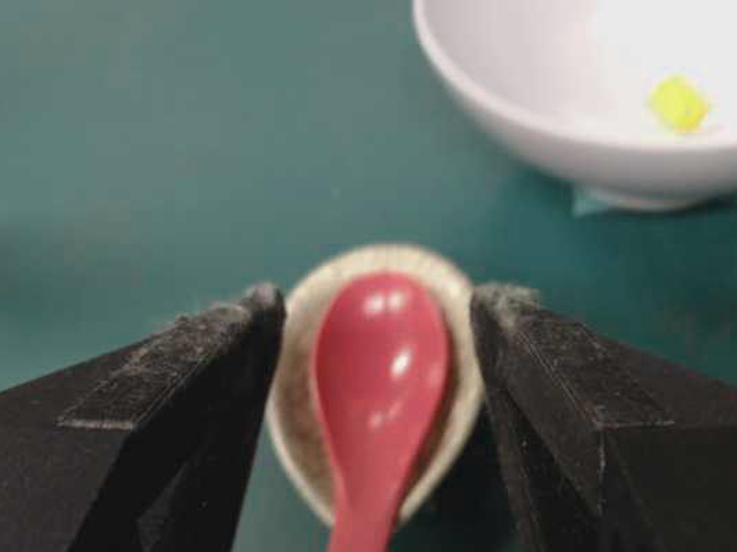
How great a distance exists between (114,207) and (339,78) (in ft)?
0.35

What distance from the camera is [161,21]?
435 millimetres

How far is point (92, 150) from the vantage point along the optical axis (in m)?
0.38

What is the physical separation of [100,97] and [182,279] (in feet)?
0.41

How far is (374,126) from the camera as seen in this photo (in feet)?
1.17

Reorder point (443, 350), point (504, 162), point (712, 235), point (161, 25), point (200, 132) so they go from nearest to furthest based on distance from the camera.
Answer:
point (443, 350)
point (712, 235)
point (504, 162)
point (200, 132)
point (161, 25)

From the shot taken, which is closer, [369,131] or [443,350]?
[443,350]

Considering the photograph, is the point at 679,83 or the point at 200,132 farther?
the point at 200,132

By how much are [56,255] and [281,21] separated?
15.5 cm

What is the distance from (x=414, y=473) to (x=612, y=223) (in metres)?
0.12

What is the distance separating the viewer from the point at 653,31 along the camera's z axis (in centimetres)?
34.3

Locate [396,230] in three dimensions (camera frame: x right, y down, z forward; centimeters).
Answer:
(1.0, -1.6, 31.9)

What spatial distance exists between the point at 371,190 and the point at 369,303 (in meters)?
0.08

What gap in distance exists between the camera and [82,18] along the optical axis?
1.468 feet

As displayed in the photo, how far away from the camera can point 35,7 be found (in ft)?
1.51

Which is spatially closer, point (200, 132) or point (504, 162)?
point (504, 162)

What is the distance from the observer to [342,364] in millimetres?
256

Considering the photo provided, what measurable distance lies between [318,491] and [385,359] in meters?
0.04

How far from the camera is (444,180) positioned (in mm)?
331

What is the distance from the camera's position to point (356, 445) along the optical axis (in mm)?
238

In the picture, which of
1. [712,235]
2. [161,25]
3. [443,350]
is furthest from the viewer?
[161,25]

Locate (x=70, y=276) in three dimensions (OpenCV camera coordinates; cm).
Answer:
(-10.9, 0.0, 33.2)

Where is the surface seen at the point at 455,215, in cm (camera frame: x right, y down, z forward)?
(3.1, -2.1, 31.8)
